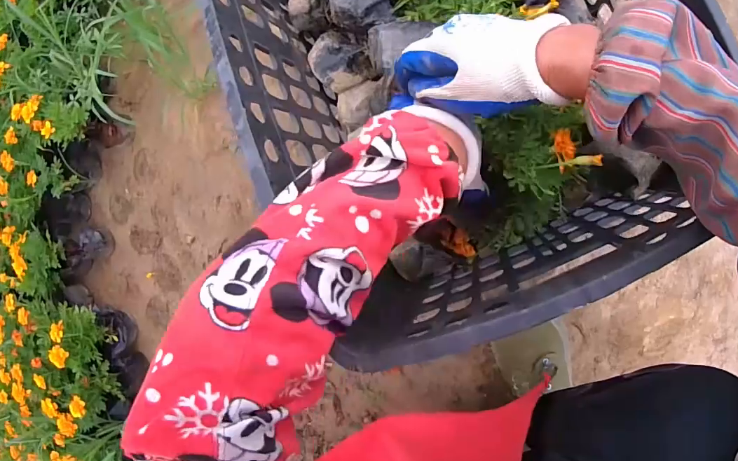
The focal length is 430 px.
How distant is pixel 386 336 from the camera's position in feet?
1.02

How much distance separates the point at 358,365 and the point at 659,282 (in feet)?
1.40

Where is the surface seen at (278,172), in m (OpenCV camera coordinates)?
(-0.067, -0.042, 0.313)

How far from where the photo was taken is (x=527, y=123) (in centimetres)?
30.9

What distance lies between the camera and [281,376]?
0.21 m

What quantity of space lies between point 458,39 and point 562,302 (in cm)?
18.2

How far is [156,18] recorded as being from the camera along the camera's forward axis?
1.877 feet

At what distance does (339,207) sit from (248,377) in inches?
4.11

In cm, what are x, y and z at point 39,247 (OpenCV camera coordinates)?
(-55.9, 4.7, 57.0)

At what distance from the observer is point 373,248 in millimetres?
255

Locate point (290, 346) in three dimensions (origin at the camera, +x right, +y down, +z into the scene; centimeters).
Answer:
(-4.1, 6.0, 21.4)

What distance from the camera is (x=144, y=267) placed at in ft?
2.25

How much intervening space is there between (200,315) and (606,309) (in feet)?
1.61

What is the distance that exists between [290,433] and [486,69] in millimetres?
242

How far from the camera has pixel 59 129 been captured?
1.660ft

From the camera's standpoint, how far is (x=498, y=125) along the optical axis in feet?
1.13

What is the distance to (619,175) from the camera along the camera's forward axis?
400 mm
